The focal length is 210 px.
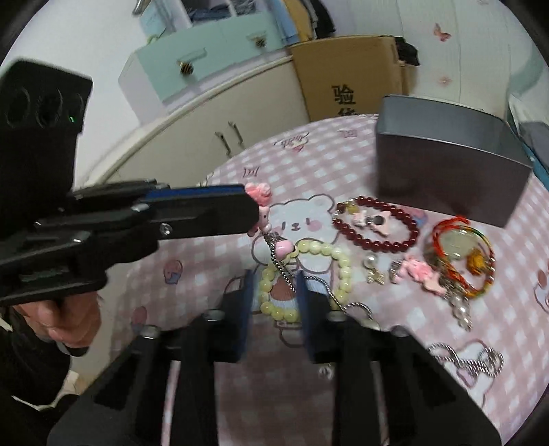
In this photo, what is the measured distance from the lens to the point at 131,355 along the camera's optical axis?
0.050 metres

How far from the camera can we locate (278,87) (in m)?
0.782

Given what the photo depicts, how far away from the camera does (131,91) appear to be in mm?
606

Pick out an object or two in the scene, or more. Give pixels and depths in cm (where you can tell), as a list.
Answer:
- silver chain [276,258]
- red-and-green cord bangle [460,254]
- charm [260,199]
- open grey metal tin [446,161]: 10.7 cm
- dark red bead bracelet [377,223]
- cream bead bracelet [345,274]

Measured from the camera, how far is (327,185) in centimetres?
20.4

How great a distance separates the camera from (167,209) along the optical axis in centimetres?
7.6

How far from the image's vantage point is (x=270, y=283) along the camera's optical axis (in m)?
0.152

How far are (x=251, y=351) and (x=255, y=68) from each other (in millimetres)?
941

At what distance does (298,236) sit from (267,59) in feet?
3.311

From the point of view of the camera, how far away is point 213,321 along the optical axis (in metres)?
0.074

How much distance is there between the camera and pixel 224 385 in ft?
0.359

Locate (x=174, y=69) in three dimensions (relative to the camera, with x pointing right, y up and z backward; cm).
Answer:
(-34.5, 53.3, -52.9)

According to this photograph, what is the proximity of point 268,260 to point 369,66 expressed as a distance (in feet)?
2.786

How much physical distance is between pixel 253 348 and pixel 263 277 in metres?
0.055

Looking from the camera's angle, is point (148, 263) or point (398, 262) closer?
point (398, 262)

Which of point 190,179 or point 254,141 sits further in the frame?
point 254,141

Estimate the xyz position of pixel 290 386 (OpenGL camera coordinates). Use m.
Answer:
(0.010, -0.099, -0.100)

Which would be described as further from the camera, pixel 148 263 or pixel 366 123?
pixel 366 123
